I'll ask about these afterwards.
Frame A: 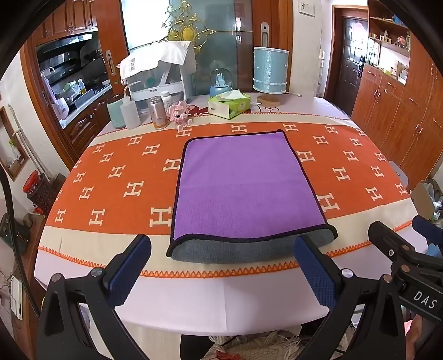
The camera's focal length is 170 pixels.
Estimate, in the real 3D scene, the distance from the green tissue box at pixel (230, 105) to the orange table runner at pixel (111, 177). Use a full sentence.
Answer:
Measured point to point, the green tissue box at pixel (230, 105) and the orange table runner at pixel (111, 177) are 16.7 in apart.
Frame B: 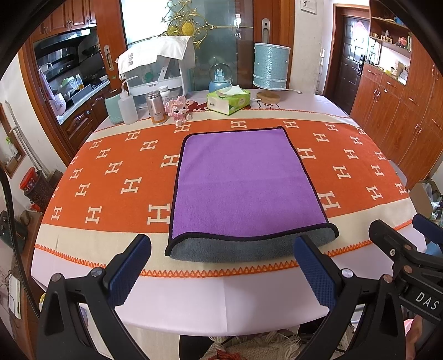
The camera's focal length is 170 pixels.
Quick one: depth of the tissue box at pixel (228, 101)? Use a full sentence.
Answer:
The range from the camera to the tissue box at pixel (228, 101) is 19.4 in.
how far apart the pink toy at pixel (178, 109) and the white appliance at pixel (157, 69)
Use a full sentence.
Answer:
The straight-line distance between the pink toy at pixel (178, 109) and the white appliance at pixel (157, 69) is 11.2 in.
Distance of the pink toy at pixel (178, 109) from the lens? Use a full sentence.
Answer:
The estimated depth of the pink toy at pixel (178, 109) from the camera is 18.9 in.
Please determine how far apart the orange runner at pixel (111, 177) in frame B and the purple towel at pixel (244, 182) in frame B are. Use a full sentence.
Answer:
As the crow flies, the orange runner at pixel (111, 177) in frame B to the purple towel at pixel (244, 182) in frame B is 13.2 in.
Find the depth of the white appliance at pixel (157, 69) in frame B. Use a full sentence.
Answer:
The distance from the camera to the white appliance at pixel (157, 69) in frame B is 21.5 in.
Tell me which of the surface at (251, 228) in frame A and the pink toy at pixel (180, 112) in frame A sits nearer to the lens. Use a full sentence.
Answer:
Of the surface at (251, 228) in frame A and the pink toy at pixel (180, 112) in frame A, the lower depth value goes to the surface at (251, 228) in frame A.
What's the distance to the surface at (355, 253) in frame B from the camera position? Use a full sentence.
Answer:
The estimated depth of the surface at (355, 253) in frame B from the camera is 9.1 in.
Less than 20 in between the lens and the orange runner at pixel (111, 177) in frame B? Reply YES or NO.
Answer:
YES
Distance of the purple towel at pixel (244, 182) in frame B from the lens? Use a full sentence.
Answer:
The camera is separated from the purple towel at pixel (244, 182) in frame B by 13.5 in.
